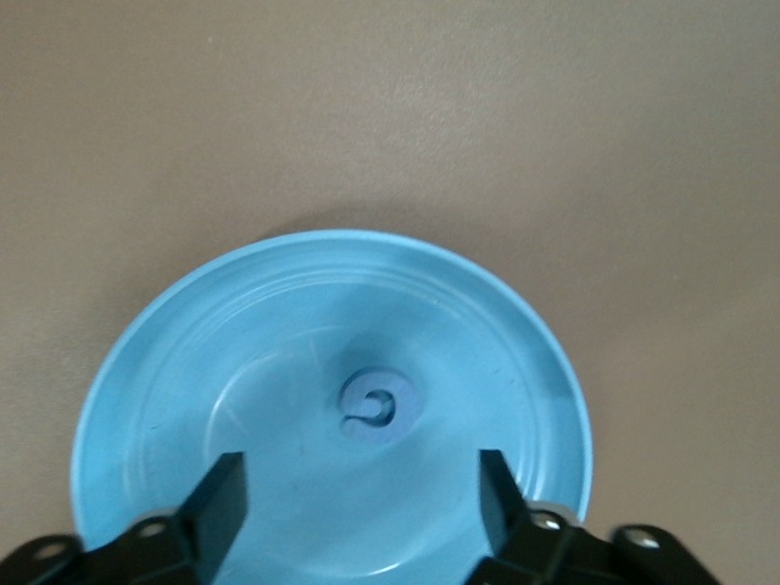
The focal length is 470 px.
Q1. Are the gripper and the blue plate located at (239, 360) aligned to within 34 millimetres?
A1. Nope.

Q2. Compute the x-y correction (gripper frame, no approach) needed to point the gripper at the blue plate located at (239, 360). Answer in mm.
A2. Shift 51 millimetres left and 30 millimetres up.

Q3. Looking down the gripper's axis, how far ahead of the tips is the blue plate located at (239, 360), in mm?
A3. Around 31 millimetres to go.

